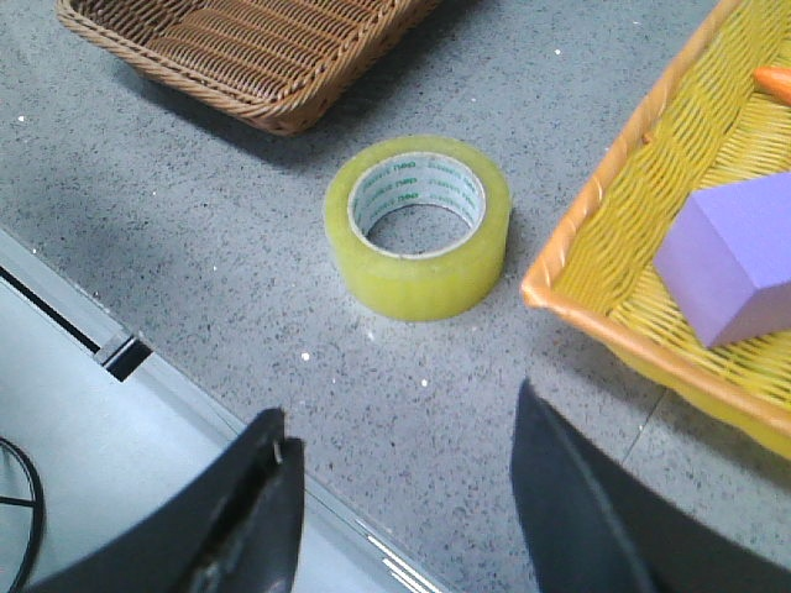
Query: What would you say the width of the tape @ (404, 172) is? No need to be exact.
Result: Roughly 4 inches.
